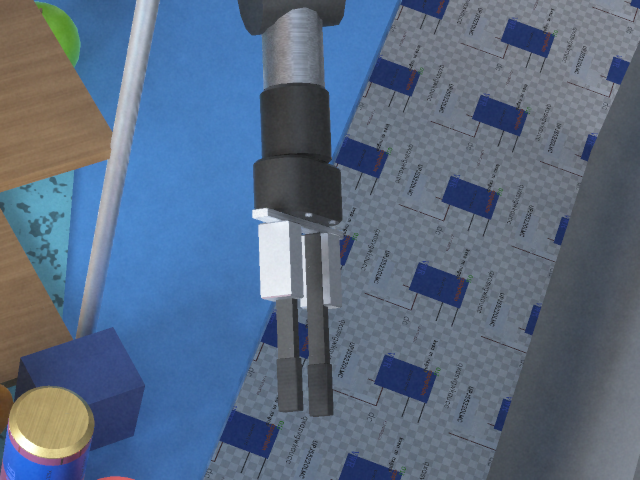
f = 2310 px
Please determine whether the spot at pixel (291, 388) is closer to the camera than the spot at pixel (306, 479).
yes
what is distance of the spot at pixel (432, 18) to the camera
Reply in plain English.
The spot at pixel (432, 18) is at a depth of 3.12 meters.
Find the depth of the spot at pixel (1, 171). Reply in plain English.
The spot at pixel (1, 171) appears at a camera distance of 1.40 meters.
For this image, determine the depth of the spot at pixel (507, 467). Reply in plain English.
The range from the camera to the spot at pixel (507, 467) is 2.42 meters.
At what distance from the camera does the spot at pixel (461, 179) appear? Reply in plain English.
The camera is separated from the spot at pixel (461, 179) by 2.96 meters.
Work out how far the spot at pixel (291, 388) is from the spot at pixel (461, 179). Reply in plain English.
The segment joining the spot at pixel (291, 388) and the spot at pixel (461, 179) has a length of 1.47 meters.
